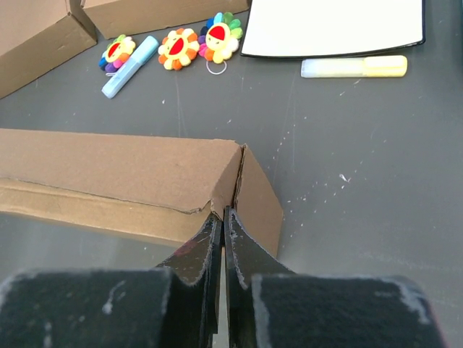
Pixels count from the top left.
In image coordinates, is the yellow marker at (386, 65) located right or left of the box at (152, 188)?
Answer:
right
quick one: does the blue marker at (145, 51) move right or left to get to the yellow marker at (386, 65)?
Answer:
right
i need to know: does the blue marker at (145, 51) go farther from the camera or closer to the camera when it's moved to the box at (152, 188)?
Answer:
closer
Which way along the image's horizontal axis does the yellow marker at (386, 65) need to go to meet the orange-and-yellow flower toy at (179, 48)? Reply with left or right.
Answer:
left
